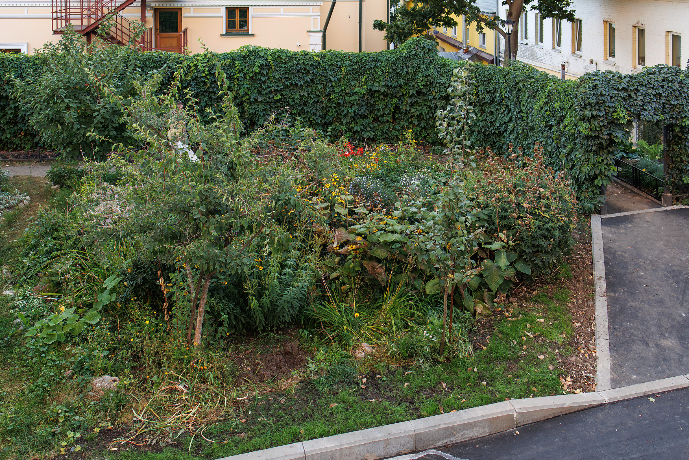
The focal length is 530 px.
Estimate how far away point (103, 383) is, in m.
4.891
